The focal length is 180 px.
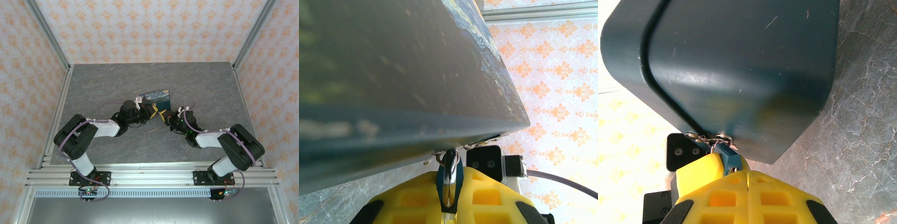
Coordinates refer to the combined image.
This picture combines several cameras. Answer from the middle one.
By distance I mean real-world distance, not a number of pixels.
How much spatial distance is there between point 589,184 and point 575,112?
21.9 centimetres

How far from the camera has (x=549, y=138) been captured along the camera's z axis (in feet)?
1.965

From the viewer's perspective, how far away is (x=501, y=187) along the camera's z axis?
0.237 ft

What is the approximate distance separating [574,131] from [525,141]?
15.0 cm

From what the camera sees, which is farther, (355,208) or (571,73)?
(571,73)

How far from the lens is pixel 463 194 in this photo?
6.8 cm

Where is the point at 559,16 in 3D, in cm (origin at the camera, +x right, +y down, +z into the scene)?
(38.0, -32.2, 60.7)

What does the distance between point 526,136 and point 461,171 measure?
60.0cm

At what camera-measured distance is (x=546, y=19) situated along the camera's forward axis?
2.063 feet

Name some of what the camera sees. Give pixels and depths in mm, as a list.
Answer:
- padlock [449, 179]: 72 mm

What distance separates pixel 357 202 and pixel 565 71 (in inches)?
26.72

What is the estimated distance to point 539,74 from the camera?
0.628 m

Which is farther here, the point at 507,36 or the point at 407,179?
the point at 507,36

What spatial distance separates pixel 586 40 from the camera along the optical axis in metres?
0.589

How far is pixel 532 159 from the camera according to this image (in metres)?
0.608

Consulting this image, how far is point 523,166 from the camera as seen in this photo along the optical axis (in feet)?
0.651

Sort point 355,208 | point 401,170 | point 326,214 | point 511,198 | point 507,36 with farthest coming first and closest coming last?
point 507,36, point 401,170, point 355,208, point 326,214, point 511,198

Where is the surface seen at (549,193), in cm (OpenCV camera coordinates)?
(33.1, 25.8, 58.2)
